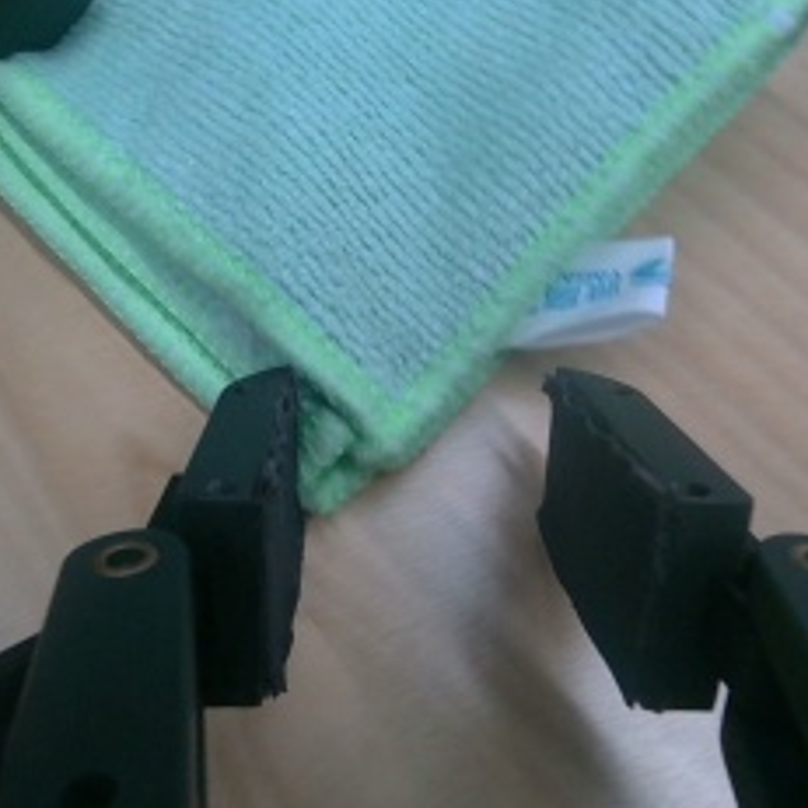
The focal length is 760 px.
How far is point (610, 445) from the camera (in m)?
0.08
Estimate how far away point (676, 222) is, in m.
0.13
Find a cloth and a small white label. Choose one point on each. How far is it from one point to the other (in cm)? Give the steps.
Cloth: at (390, 162), depth: about 12.0 cm
Small white label: at (606, 292), depth: about 11.4 cm
Gap across the image: about 3.9 cm
Depth gap = 12.0 - 11.4 = 0.6 cm
Straight-line distance = sqrt(gap across the image^2 + depth gap^2) = sqrt(3.9^2 + 0.6^2) = 3.9 cm
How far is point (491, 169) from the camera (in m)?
0.12
